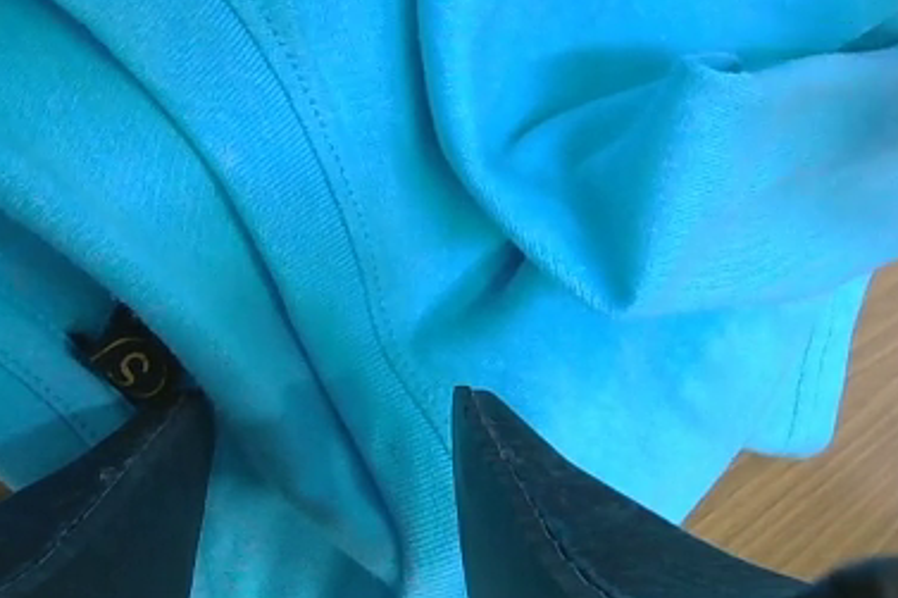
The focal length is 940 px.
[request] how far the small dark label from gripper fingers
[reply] 0.032 m.
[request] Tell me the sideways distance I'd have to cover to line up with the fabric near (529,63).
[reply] Right 0.036 m.
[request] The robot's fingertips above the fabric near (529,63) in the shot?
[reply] No.
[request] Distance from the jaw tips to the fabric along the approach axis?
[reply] 0.056 m.
